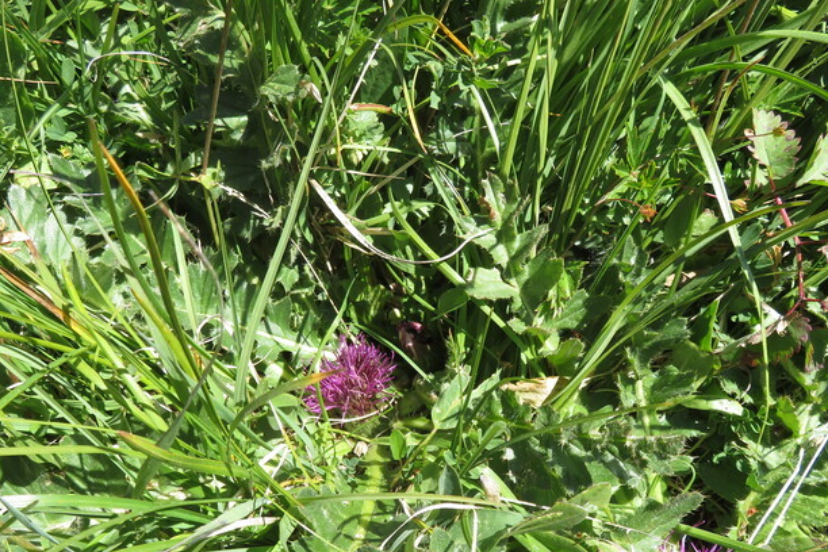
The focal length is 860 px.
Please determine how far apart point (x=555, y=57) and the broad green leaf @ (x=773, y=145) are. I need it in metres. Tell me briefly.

The distance of point (x=555, y=57) from the broad green leaf @ (x=773, y=145) is about 0.062 meters.

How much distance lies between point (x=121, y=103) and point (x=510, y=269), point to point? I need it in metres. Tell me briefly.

The Euclidean distance from point (x=121, y=103) to point (x=510, y=269) measures 0.120 meters.

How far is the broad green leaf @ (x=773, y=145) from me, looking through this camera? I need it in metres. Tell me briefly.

From where the picture was taken, the broad green leaf @ (x=773, y=145) is about 0.226 meters away.

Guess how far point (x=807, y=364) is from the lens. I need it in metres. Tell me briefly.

Point (x=807, y=364) lies at roughly 0.242 meters from the camera.

